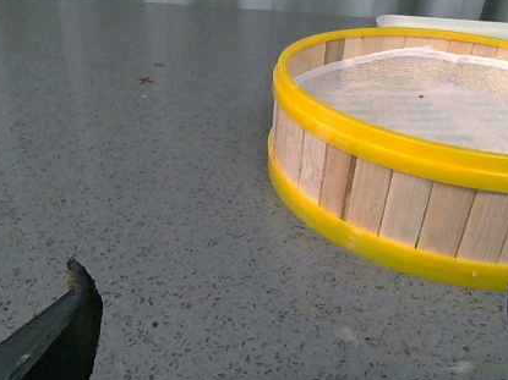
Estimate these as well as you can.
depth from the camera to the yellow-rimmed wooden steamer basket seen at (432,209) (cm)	20.9
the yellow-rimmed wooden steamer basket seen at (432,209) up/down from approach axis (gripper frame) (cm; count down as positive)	4.3
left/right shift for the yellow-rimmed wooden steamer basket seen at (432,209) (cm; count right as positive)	6.5
